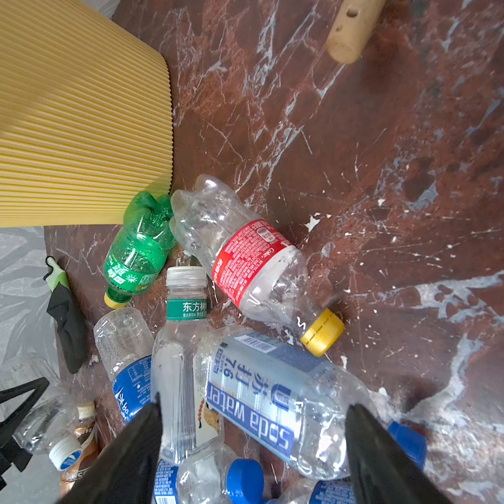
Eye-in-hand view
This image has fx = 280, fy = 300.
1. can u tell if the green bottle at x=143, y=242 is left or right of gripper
Left.
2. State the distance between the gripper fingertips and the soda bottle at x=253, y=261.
Roughly 110 millimeters.
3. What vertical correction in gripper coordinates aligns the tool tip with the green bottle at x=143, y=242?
Down by 34 millimeters.
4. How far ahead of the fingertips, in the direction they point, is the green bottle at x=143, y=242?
Roughly 207 millimeters.
